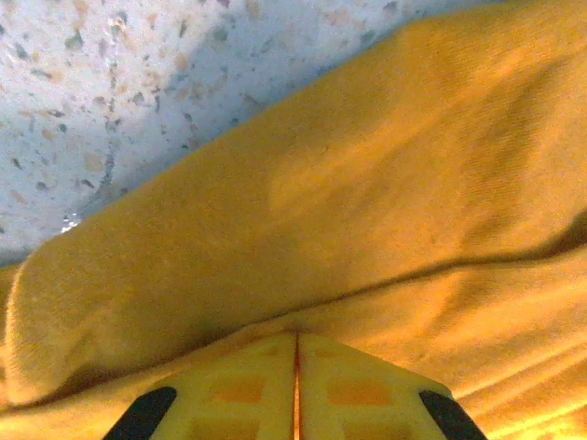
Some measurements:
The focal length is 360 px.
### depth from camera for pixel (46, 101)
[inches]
2.7

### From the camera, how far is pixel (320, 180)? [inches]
3.1

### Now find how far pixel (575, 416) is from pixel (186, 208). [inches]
5.8

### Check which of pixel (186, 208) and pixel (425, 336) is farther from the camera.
pixel (425, 336)

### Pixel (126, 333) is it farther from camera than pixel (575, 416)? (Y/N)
N

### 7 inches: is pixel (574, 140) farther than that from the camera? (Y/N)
N

